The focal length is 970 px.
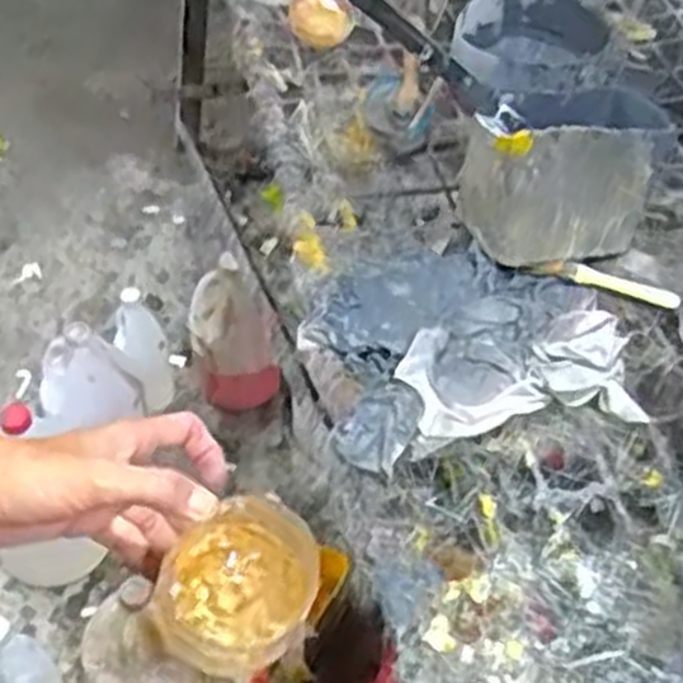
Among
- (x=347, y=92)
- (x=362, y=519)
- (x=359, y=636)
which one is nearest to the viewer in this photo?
(x=362, y=519)

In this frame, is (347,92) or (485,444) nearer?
(485,444)

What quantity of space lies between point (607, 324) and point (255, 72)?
0.514 metres

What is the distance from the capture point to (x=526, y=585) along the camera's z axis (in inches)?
28.05

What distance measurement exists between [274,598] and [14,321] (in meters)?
1.359

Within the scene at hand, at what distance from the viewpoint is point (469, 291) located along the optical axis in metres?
0.884

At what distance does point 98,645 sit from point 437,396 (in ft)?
2.149

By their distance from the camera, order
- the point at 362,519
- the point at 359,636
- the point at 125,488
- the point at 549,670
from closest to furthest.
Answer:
the point at 125,488 < the point at 549,670 < the point at 362,519 < the point at 359,636

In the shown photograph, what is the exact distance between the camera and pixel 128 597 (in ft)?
3.851

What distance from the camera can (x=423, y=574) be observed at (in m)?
0.713

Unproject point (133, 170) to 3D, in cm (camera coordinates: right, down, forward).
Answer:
(-43.7, -36.2, 205.3)

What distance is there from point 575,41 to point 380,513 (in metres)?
0.622

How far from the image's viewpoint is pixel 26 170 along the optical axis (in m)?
2.050

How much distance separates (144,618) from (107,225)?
3.204 ft

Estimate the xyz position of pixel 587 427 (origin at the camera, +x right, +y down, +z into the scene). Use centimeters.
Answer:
(20.3, 7.0, 80.1)

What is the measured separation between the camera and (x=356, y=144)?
1.020m

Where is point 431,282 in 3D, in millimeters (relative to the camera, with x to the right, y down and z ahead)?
(82, -54, 885)

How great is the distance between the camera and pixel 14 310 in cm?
181.7

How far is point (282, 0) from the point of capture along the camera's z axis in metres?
1.188

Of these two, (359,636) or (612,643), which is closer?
(612,643)

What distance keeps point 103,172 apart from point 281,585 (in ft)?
5.368

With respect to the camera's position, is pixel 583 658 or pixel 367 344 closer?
pixel 583 658

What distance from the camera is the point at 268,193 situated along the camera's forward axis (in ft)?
6.536
